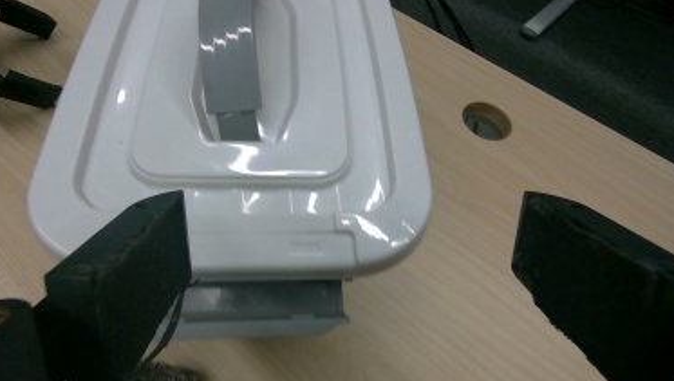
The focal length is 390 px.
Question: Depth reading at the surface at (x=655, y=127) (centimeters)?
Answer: I'd say 137.5 cm.

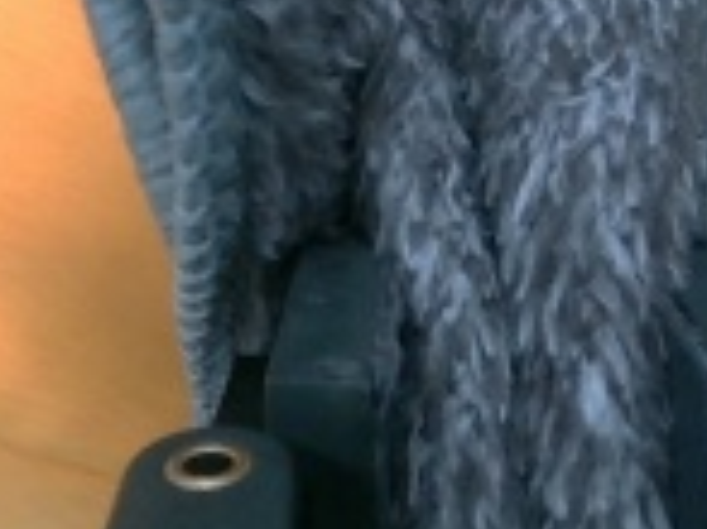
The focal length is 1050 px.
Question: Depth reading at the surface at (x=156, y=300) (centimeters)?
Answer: I'd say 10.1 cm.

